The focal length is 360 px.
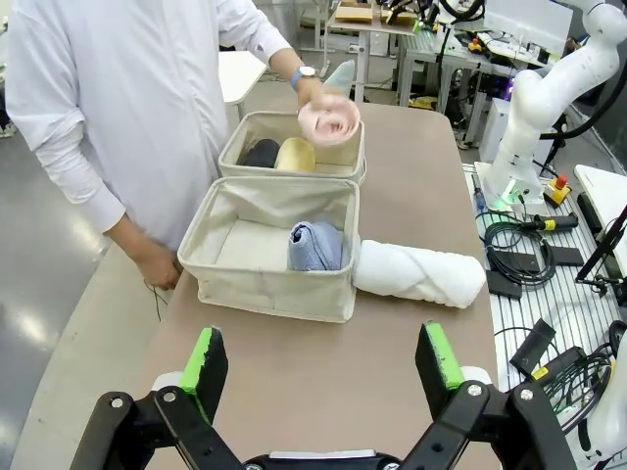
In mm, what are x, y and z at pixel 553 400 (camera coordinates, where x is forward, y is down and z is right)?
(564, 335, 500)

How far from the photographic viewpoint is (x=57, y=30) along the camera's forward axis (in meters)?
0.38

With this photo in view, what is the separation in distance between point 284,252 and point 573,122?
3.95 metres

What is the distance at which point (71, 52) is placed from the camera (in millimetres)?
428

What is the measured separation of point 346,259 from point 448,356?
435 millimetres

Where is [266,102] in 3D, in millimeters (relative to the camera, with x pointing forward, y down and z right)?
(3070, -1260, -419)

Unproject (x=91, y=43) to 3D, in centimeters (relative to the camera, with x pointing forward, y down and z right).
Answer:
(43.4, -32.0, -36.0)

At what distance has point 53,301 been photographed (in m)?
1.61

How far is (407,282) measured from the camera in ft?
1.88

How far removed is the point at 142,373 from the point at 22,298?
183.4 cm

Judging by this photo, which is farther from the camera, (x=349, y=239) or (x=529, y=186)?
(x=529, y=186)

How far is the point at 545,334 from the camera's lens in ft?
2.26

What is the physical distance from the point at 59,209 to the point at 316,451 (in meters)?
2.54

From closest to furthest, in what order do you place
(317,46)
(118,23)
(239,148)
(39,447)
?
(118,23) → (239,148) → (39,447) → (317,46)

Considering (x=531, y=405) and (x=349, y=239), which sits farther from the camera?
(x=349, y=239)

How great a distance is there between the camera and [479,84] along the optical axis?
2.11m

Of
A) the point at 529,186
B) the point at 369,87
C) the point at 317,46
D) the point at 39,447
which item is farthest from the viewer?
the point at 317,46

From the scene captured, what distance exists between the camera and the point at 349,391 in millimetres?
514

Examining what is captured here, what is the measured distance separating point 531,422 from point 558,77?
926mm

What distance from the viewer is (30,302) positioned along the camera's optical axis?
1599 mm

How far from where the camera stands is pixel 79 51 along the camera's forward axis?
0.43 m

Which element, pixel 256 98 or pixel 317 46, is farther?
pixel 317 46

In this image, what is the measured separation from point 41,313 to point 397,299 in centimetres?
194.3
